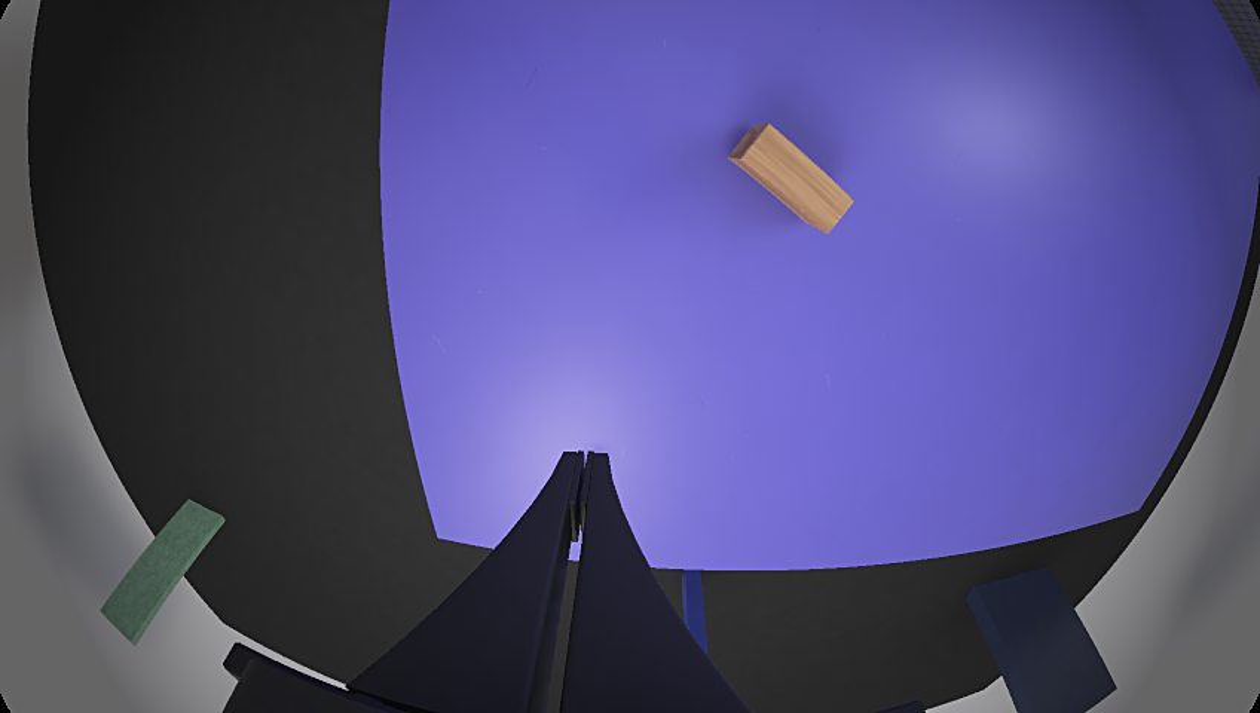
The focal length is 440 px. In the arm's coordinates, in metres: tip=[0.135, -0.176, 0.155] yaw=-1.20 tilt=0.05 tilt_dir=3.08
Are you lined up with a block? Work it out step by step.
Block: pixel (791, 177)
Going straight down, the gripper lands at: (627, 247)
Gap right in the picture ≈ 0.103 m
Gap up in the picture ≈ 0.063 m
Picture right, in the arm's axes = (cos(yaw), sin(yaw)) = (cos(-1.20), sin(-1.20)) = (0.362, -0.932)
Picture up, in the arm's axes = (-sin(yaw), cos(yaw)) = (0.932, 0.362)
Move = gap right × picture right + gap up × picture up = 0.103 × (0.362, -0.932) + 0.063 × (0.932, 0.362) = (0.096, -0.073) m
Target = tip + move = (0.135, -0.176) + (0.096, -0.073) = (0.231, -0.249) m
Length of the move = √(0.096² + (-0.073)²) = 0.121 m
Lined up (within 0.02 m)? 0.121 ≥ 0.02, so no
